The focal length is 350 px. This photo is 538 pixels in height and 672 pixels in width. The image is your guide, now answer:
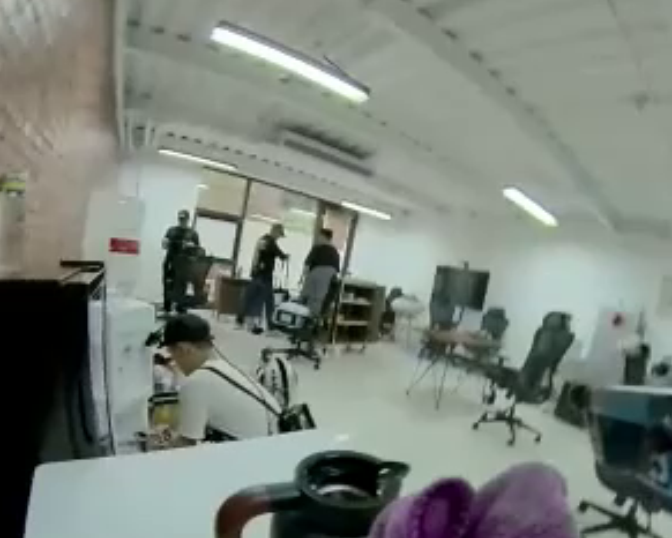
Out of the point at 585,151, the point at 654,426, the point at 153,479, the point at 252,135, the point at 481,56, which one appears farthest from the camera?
the point at 252,135

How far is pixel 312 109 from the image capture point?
378.3cm

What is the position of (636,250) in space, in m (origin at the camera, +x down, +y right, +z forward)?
(-0.500, 3.764, 3.571)

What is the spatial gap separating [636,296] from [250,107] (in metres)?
5.254

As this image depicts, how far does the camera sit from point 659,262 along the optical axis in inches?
129.23

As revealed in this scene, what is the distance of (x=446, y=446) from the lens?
226.4 centimetres

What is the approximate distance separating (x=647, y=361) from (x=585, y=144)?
2.208m

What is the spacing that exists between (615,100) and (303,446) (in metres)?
3.102

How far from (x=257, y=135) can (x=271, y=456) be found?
476.2 centimetres

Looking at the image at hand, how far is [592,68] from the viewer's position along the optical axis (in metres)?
1.984

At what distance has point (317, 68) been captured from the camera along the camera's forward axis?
2.545 metres

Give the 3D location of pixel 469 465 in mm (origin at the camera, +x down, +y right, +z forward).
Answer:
(1321, 876, 1996)

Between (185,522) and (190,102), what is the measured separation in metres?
4.990

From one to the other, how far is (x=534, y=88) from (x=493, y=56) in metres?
0.461

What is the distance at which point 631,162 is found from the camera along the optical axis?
9.081 feet

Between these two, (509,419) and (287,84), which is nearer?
(509,419)

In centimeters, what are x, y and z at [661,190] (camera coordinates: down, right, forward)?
(-113.9, 337.7, 288.8)

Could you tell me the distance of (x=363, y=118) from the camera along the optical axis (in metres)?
4.037

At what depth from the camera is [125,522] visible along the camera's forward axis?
1.308 ft

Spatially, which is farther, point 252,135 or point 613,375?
point 252,135

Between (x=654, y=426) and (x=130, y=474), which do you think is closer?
(x=654, y=426)

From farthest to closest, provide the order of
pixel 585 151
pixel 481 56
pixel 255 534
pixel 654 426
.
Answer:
pixel 585 151, pixel 481 56, pixel 255 534, pixel 654 426

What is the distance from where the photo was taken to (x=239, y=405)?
1.310 metres
